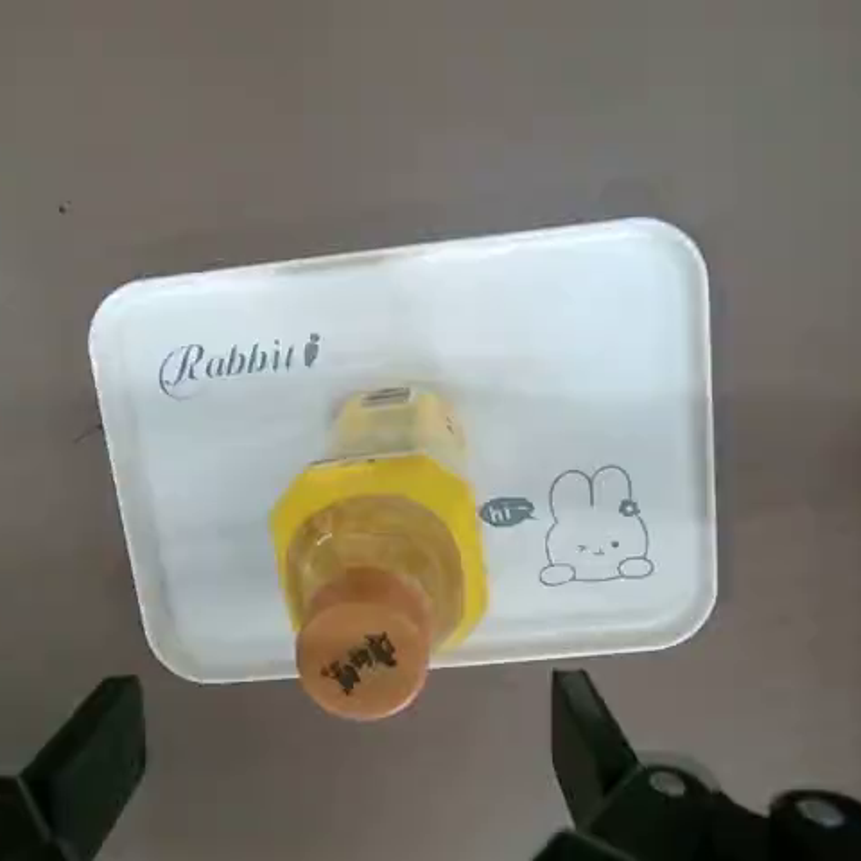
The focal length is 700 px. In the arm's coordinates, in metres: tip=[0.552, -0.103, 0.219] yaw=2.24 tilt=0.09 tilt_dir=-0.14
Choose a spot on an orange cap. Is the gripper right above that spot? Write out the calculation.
Orange cap: at (363, 666)
Spot straight below the gripper: (353, 676)
Error right in the image ~ 0.004 m
Error up in the image ~ 0.006 m
Image right, in the arm's axes = (cos(yaw), sin(yaw)) = (cos(2.24), sin(2.24)) = (-0.620, 0.784)
Image up, in the arm's axes = (-sin(yaw), cos(yaw)) = (-0.784, -0.620)
Move = error right * image right + error up * image up = 0.004 * (-0.620, 0.784) + 0.006 * (-0.784, -0.620) = (-0.007, -0.001) m
Target = tip + move = (0.552, -0.103) + (-0.007, -0.001) = (0.545, -0.104) m
Distance to move = sqrt((-0.007)**2 + (-0.001)**2) = 0.007 m
Lined up (within 0.02 m)? 0.007 < 0.02, so yes
